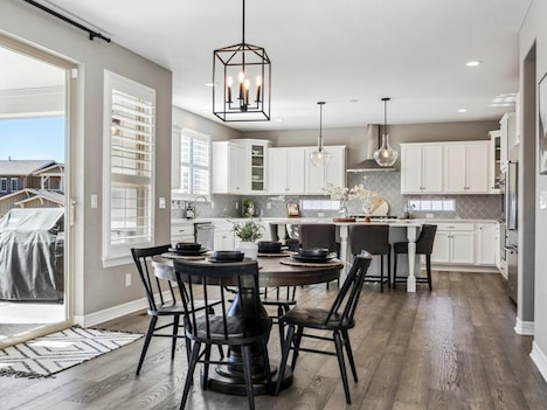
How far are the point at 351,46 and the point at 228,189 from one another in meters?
4.74

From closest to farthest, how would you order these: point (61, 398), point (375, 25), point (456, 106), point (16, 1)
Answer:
point (61, 398) → point (16, 1) → point (375, 25) → point (456, 106)

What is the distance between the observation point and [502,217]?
776 cm

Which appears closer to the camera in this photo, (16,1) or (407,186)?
(16,1)

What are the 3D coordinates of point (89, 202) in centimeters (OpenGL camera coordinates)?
(-167, 2, -469)

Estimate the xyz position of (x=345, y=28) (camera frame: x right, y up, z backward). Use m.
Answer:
(0.64, 1.57, -4.66)

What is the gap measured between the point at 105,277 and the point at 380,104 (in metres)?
4.97

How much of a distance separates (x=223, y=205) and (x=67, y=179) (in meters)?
5.36

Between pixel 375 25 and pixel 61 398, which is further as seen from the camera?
pixel 375 25

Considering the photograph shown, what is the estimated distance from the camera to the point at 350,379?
3.30 metres

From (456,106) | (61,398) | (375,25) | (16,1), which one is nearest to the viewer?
(61,398)

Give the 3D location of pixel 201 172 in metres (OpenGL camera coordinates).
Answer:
(-1.24, 0.56, -8.95)

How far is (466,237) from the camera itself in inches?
345

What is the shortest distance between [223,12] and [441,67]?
2.80m

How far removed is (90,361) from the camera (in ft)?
11.8

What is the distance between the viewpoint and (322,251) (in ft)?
10.7

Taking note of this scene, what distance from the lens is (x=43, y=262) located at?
179 inches

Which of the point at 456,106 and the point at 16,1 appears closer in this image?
the point at 16,1

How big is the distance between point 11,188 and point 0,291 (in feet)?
2.84

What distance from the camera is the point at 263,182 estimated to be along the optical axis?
33.4 feet

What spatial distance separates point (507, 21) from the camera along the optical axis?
4.51 metres

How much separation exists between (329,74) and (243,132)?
15.3 ft

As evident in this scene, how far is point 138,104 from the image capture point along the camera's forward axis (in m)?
5.37
